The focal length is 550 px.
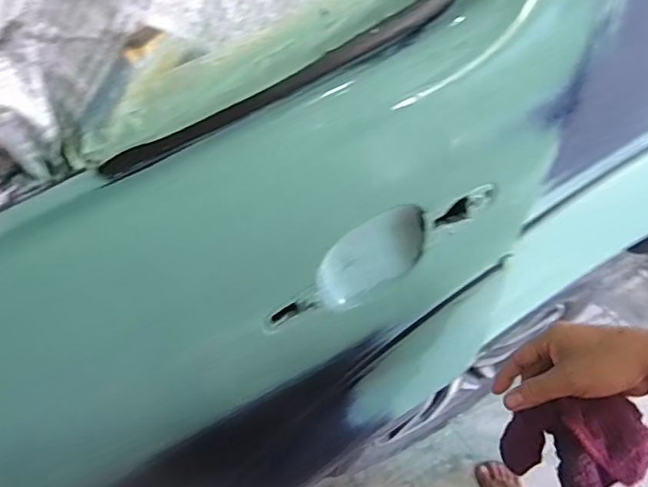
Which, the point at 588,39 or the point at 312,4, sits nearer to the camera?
the point at 312,4

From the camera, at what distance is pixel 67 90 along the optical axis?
0.900 feet

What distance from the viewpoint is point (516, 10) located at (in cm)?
35.6

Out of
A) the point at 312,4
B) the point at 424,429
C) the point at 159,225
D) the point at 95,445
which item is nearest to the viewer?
the point at 312,4

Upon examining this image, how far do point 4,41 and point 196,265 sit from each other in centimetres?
80.1

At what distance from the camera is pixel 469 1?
0.351 meters

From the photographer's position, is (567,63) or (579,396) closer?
(567,63)

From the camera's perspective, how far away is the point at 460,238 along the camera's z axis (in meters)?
0.522

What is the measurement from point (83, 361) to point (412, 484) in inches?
36.16

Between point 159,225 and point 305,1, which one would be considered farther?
point 159,225

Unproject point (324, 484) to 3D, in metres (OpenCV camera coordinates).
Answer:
(0.001, 0.621, 1.365)

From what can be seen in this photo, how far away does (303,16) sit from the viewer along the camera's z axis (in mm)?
315

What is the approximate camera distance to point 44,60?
0.262 meters

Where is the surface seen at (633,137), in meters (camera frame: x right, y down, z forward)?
(0.337, -0.113, 0.587)

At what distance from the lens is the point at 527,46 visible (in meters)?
0.382

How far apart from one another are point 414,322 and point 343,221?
46.4cm

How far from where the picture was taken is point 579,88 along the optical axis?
1.405 ft

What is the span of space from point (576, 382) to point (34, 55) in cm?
42.7

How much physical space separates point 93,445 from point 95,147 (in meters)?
1.424

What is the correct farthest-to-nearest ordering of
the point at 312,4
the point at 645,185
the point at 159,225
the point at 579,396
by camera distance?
the point at 159,225 → the point at 645,185 → the point at 579,396 → the point at 312,4

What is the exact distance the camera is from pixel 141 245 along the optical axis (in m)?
1.062

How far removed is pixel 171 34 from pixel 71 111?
0.200ft

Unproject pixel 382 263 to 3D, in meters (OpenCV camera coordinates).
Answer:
(0.049, 0.018, 0.456)
